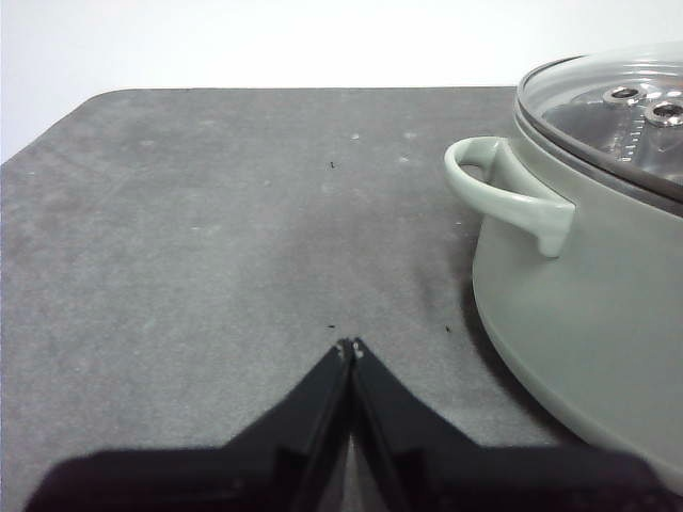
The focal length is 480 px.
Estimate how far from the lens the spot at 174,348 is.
29 cm from the camera.
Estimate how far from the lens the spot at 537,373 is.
23 cm from the camera.
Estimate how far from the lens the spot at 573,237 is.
19 cm from the camera.
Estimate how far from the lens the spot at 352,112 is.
65 cm from the camera.
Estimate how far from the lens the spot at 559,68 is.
28 cm from the camera.
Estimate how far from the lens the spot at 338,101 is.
69 cm from the camera.
